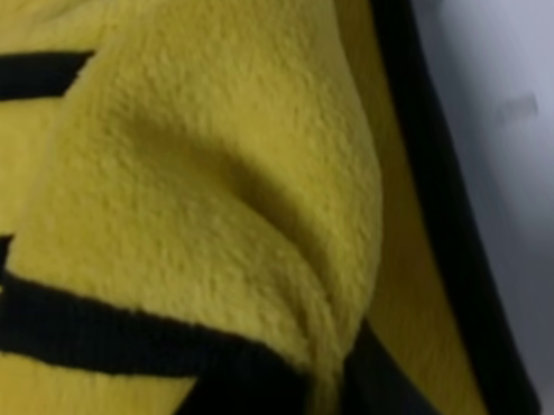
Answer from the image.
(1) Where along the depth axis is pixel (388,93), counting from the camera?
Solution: ~16.9 centimetres
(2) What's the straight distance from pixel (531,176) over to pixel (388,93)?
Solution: ~4.4 centimetres
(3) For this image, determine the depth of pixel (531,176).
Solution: ~17.8 centimetres
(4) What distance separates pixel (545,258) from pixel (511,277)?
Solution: ~1.0 centimetres
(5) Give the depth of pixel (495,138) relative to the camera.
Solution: ~17.8 centimetres
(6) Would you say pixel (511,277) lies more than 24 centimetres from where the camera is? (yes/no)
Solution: No
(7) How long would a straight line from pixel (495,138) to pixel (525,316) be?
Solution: ~4.7 centimetres
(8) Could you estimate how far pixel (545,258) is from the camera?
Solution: ~17.9 centimetres
